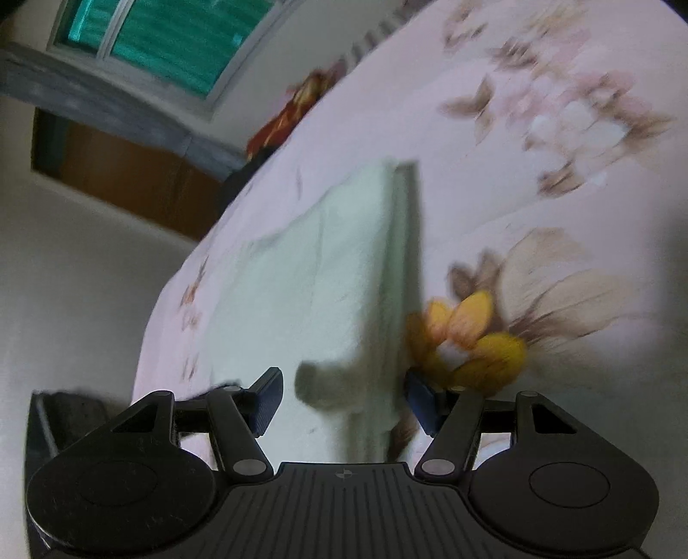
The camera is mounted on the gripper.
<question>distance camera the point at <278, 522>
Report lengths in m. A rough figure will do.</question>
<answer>Around 0.04 m</answer>
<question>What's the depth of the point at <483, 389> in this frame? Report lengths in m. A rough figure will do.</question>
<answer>Around 0.12 m</answer>
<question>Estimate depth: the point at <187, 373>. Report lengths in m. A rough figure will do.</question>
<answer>Around 0.43 m</answer>
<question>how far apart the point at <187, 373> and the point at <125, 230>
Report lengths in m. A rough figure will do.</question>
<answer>Around 2.57 m</answer>
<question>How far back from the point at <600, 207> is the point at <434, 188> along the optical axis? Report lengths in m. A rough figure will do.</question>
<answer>Around 0.08 m</answer>
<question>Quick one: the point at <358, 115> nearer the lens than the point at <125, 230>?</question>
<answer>Yes</answer>
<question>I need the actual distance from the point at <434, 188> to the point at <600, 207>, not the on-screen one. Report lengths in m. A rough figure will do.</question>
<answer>Around 0.10 m</answer>
